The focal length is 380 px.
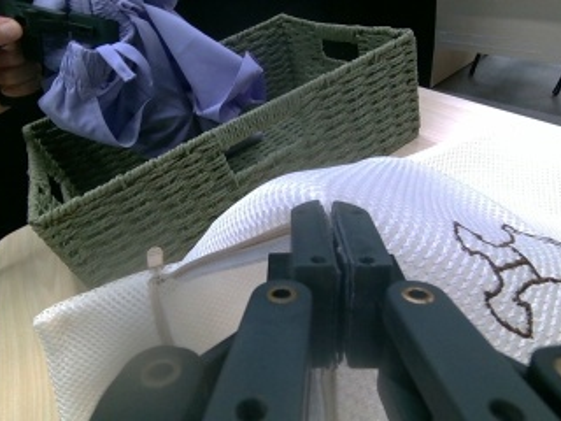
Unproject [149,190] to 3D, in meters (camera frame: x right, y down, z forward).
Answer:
(-0.103, -0.016, 0.306)

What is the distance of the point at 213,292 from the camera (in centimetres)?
14.7

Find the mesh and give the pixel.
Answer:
[465,193]

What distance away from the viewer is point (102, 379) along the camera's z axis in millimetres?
141

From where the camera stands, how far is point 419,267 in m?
0.142

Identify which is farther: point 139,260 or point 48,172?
point 48,172

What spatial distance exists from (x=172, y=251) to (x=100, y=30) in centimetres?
21.1

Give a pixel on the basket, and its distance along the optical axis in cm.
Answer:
(270, 167), 35.4 cm

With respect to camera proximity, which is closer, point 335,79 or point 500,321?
point 500,321

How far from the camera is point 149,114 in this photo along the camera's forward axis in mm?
392

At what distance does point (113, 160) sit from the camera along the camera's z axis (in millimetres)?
522

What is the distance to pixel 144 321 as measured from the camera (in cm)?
14.6

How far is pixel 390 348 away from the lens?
7.3 centimetres

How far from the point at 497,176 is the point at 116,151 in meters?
0.459

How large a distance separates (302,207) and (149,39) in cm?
33.0

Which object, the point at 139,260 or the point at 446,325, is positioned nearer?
the point at 446,325

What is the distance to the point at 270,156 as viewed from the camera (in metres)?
0.351

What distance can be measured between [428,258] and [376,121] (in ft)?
0.899

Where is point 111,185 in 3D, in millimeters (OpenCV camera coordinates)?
(-126, -19, 289)
